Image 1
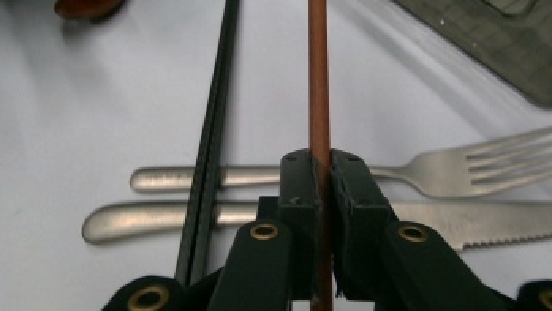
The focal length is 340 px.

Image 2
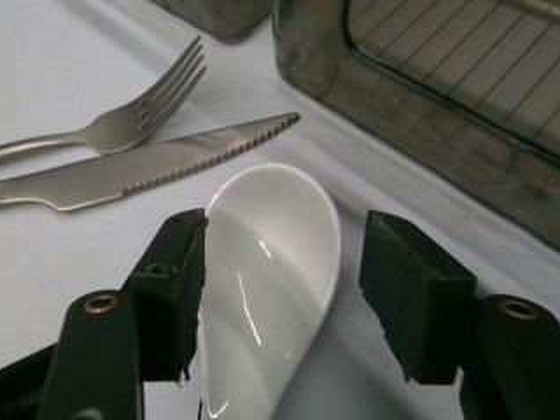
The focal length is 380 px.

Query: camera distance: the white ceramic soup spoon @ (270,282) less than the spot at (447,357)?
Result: no
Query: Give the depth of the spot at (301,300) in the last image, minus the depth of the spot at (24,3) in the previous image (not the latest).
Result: -16.5 centimeters
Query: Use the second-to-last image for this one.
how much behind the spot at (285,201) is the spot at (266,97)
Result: roughly 10.9 centimeters
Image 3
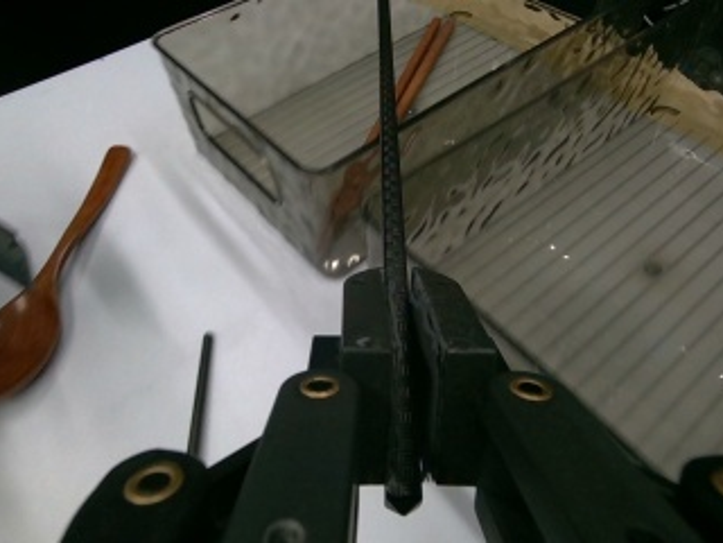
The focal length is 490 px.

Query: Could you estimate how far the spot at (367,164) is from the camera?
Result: roughly 21.1 centimeters
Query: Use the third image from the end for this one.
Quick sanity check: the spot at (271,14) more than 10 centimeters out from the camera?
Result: yes
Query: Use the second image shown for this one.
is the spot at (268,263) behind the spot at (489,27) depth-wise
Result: no
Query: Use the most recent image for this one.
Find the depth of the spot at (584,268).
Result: roughly 25.5 centimeters
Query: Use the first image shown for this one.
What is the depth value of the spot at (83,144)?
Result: roughly 18.6 centimeters
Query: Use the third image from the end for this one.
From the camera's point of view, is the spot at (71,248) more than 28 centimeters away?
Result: no
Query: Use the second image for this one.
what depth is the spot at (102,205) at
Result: roughly 13.6 centimeters
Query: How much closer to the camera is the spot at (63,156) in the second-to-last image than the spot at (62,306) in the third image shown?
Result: 10.7 centimeters
